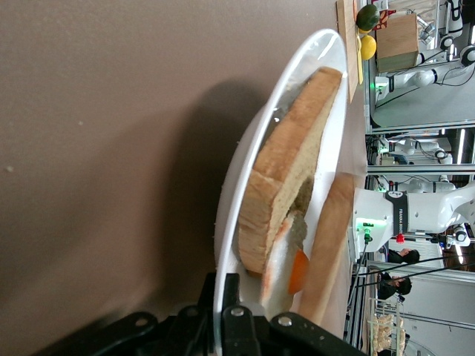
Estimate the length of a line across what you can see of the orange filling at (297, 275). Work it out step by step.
Physical span ≈ 2.7 cm
Edge pixels: (293, 294), (303, 252)
Span in the image = sqrt((303 - 293)^2 + (294 - 252)^2) = 43 px
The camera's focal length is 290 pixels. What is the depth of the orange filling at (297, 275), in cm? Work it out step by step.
Depth = focal length * physical span / span in the image = 290 * 2.7 / 43 = 18.2 cm
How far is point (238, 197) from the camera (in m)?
0.118
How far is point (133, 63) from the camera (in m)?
0.129
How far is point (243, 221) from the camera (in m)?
0.135
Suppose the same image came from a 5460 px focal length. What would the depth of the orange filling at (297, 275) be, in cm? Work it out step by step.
Depth = focal length * physical span / span in the image = 5460 * 2.7 / 43 = 342.8 cm
